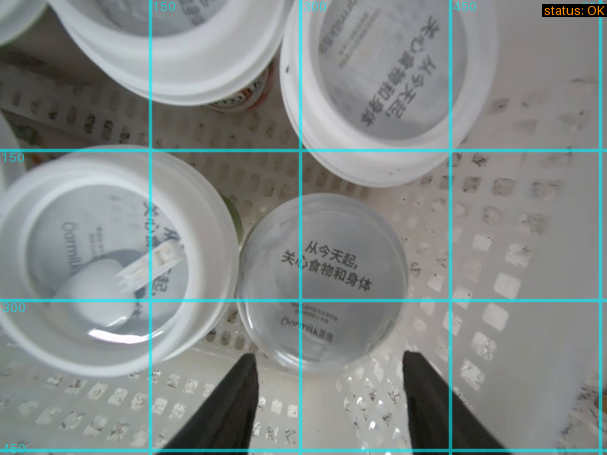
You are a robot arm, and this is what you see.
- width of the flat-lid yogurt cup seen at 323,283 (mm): 72
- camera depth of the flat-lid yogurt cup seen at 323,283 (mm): 105
